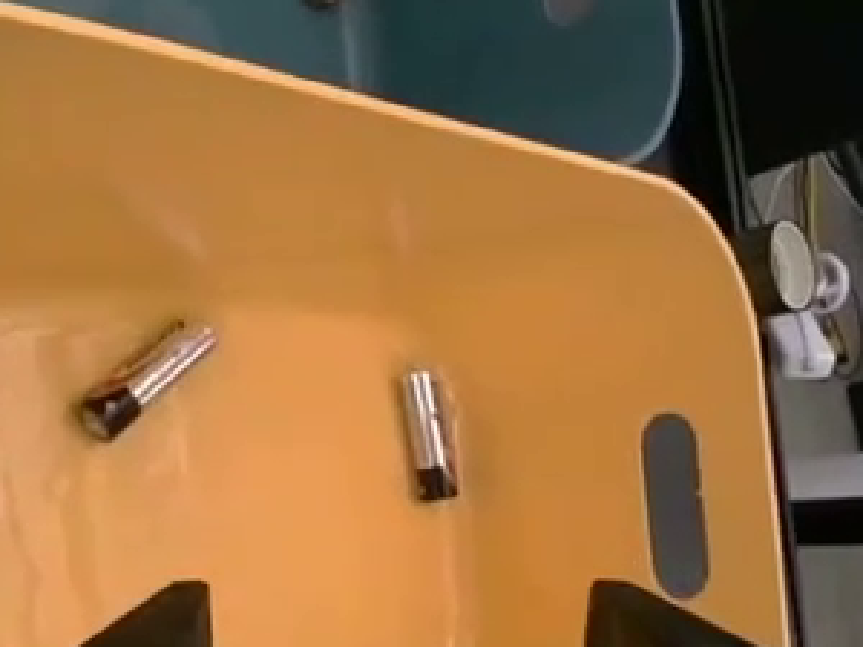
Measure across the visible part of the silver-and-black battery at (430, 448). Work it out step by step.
Real size ≈ 4.9 cm
Edge pixels: (417, 369), (439, 499)
Apparent size = √((439 - 417)² + (499 - 369)²) = 132 px
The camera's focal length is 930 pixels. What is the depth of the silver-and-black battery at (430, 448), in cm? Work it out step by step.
Distance = focal length × real size / apparent size = 930 × 4.9 / 132 = 34.5 cm
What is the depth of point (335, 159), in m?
0.21
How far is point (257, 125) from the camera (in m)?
0.19
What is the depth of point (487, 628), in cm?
34.8
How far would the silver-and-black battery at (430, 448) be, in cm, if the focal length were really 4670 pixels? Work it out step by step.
Distance = focal length × real size / apparent size = 4670 × 4.9 / 132 = 173.4 cm
